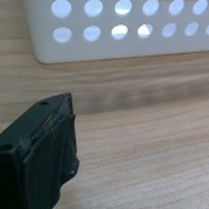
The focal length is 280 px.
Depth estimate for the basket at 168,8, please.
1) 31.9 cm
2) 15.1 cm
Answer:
2
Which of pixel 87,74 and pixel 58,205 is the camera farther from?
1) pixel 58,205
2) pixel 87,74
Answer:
2
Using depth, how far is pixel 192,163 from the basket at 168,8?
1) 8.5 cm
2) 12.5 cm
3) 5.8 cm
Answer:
1
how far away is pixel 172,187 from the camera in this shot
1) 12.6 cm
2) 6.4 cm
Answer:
1
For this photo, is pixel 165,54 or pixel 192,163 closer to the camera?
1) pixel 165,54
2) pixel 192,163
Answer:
2
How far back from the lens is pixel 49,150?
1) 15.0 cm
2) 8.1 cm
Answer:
2
